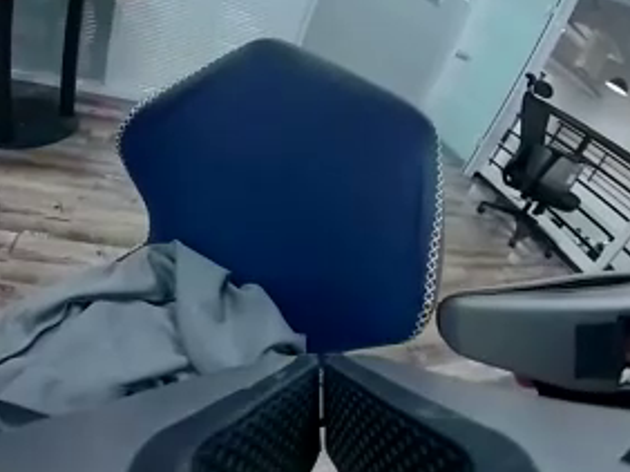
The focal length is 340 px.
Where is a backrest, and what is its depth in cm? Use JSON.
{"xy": [280, 164], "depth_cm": 40.7}
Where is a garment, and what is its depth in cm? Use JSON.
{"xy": [150, 321], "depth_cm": 36.3}
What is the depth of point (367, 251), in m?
0.376
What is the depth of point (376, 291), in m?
0.366
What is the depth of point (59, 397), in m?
0.236
